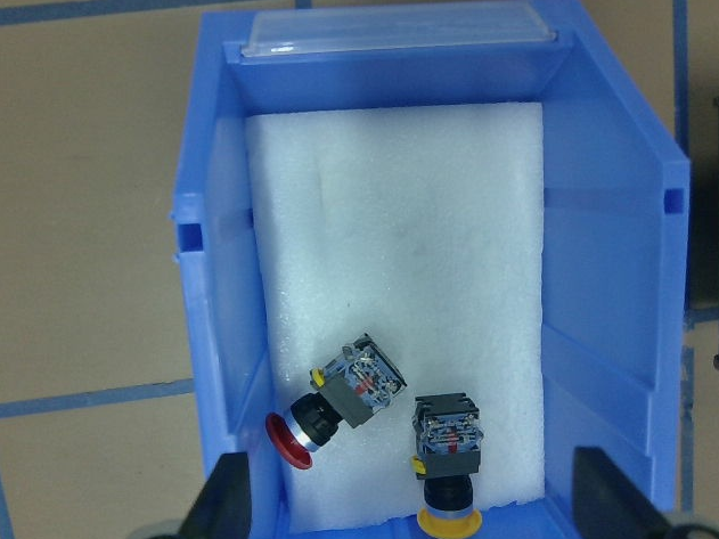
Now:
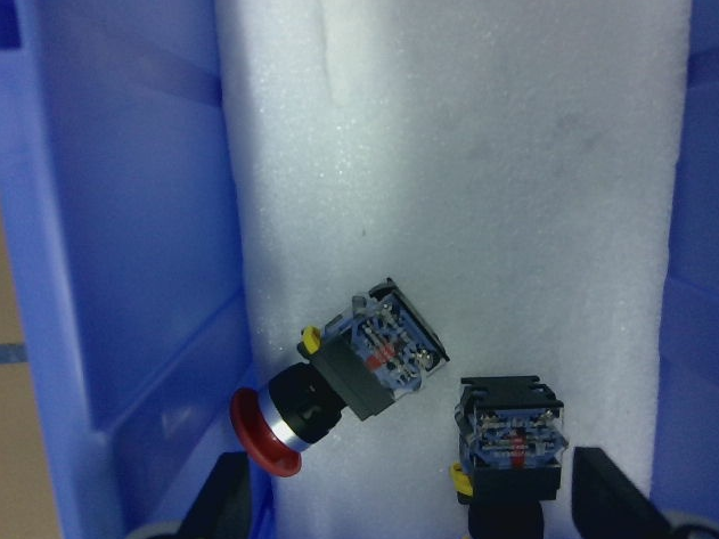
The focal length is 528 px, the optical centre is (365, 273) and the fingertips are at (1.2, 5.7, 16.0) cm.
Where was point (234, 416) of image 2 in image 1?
[269, 430]
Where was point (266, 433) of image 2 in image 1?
[291, 440]
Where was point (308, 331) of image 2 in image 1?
[315, 371]
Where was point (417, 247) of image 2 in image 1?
[383, 313]
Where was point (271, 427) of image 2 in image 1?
[295, 436]
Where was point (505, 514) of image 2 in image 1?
[447, 485]
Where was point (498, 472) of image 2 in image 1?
[441, 456]
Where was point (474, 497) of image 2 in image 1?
[427, 474]
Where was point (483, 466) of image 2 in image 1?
[431, 453]
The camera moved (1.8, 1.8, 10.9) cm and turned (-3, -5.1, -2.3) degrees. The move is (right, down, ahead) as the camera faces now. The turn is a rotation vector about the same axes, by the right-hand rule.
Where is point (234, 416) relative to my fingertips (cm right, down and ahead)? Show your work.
Same point in image 1: (269, 430)
Lens distortion: small
With the camera's turn undone = (269, 430) rotated by (3, 5.1, 2.3) degrees = (312, 396)
Parallax in x = 312 − 234 = 78 px
Pixels from centre = 312 − 365 = -53 px
Depth = (focal length × move right − pixels from centre × move ahead) / parallax = (528 × 1.8 − (-53) × 10.9) / 78 = (950.4 − (-577.7)) / 78 = 1528.1 / 78 = 19.6 cm
Right of the camera = (x − centre x) × depth / focal length = (234 − 365) × 19.6 / 528 = -4.9 cm
Down from the camera = (y − centre y) × depth / focal length = (416 − 273) × 19.6 / 528 = 5.3 cm
Offset = (right, down, depth) − fingertips = (-4.9, 5.3, 19.6) − (1.2, 5.7, 16.0) = (-6.1, -0.4, 3.6) cm
Would closing now pinch that exact spot? no
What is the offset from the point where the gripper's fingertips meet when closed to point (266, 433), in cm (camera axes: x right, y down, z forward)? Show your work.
Same point in image 1: (291, 440)
Lens distortion: small
With the camera's turn undone = (291, 440) rotated by (3, 5.1, 2.3) degrees = (333, 407)
Parallax in x = 333 − 266 = 67 px
Pixels from centre = 333 − 365 = -32 px
Depth = (focal length × move right − pixels from centre × move ahead) / parallax = (528 × 1.8 − (-32) × 10.9) / 67 = (950.4 − (-348.8)) / 67 = 1299.2 / 67 = 19.4 cm
Right of the camera = (x − centre x) × depth / focal length = (266 − 365) × 19.4 / 528 = -3.6 cm
Down from the camera = (y − centre y) × depth / focal length = (433 − 273) × 19.4 / 528 = 5.9 cm
Offset = (right, down, depth) − fingertips = (-3.6, 5.9, 19.4) − (1.2, 5.7, 16.0) = (-4.8, 0.2, 3.4) cm
Would closing now pinch that exact spot? no
